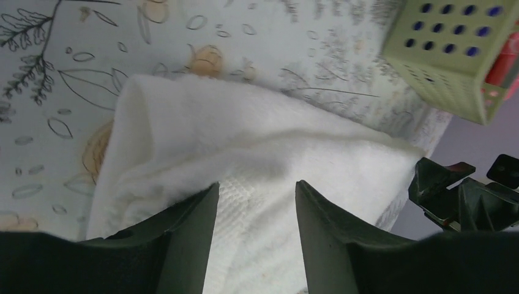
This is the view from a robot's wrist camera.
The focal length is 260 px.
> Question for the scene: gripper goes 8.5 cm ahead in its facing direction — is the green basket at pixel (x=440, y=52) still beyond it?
Yes
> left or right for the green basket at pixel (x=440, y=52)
Right!
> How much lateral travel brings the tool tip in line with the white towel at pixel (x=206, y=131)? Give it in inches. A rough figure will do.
Should be 1 in left.
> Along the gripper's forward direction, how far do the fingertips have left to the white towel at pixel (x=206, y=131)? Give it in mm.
Roughly 15 mm.
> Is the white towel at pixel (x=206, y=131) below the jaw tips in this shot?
No.
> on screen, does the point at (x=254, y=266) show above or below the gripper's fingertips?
The point at (x=254, y=266) appears below the gripper's fingertips in the 2D image.
